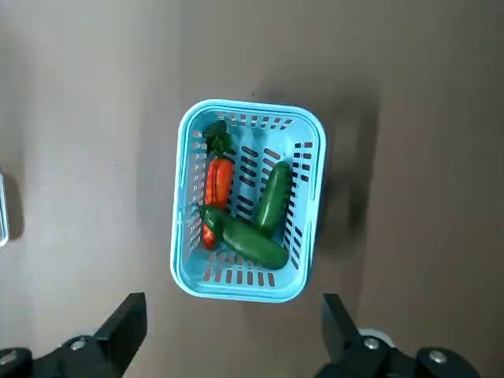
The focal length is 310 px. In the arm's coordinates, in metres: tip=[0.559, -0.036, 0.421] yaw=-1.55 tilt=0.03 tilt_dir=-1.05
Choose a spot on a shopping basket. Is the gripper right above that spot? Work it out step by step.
Shopping basket: pixel (243, 198)
Where the gripper would land: (244, 196)
Offset right in the image ≈ -0.001 m
Offset up in the image ≈ -0.003 m
Image right, in the arm's axes = (cos(yaw), sin(yaw)) = (cos(-1.55), sin(-1.55)) = (0.021, -1.000)
Image up, in the arm's axes = (-sin(yaw), cos(yaw)) = (1.000, 0.021)
Move = offset right · image right + offset up · image up = -0.001 · (0.021, -1.000) + (-0.003) · (1.000, 0.021) = (-0.003, 0.001) m
New position = tip + move = (0.559, -0.036) + (-0.003, 0.001) = (0.556, -0.035) m
Length of the move = √((-0.003)² + 0.001²) = 0.003 m
Lined up (within 0.02 m)? 0.003 < 0.02, so yes
